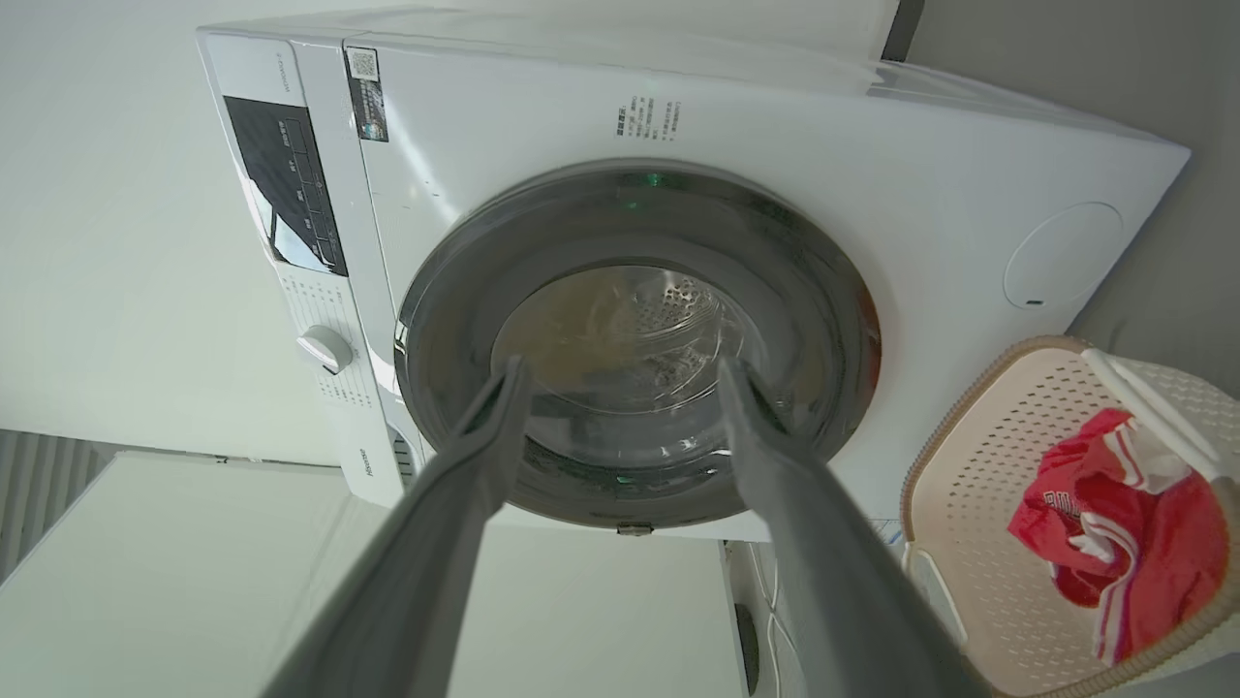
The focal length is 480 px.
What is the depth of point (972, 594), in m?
0.488
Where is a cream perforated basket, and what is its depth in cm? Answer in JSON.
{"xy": [1052, 381], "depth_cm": 43.9}
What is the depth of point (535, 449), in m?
0.596
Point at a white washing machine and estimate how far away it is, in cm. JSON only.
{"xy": [626, 202], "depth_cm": 36.7}
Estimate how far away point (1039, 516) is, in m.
0.470
